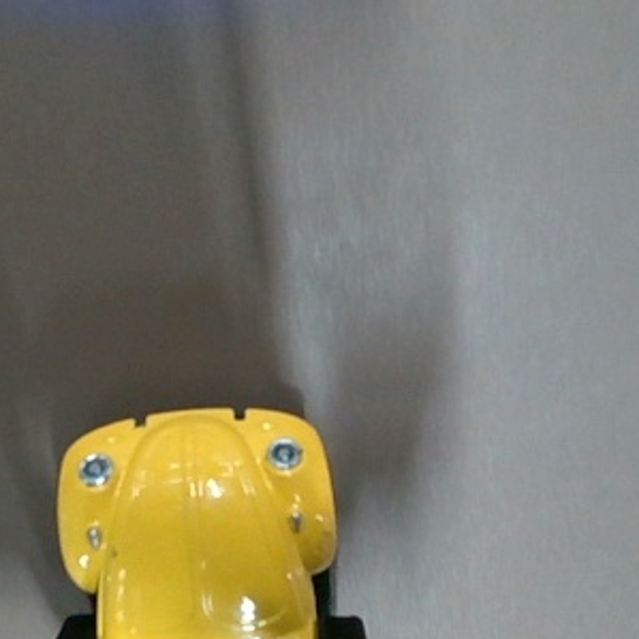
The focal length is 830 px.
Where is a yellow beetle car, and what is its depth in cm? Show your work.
Pixel: (195, 516)
Edge pixels: (97, 635), (317, 635)
Size in the image = 317 − 97 = 220 px
True size ≈ 3.5 cm
Depth = focal length × true size / size in the image = 830 × 3.5 / 220 = 13.2 cm
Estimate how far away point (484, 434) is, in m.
0.15
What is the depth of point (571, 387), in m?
0.15
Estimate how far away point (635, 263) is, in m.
0.14
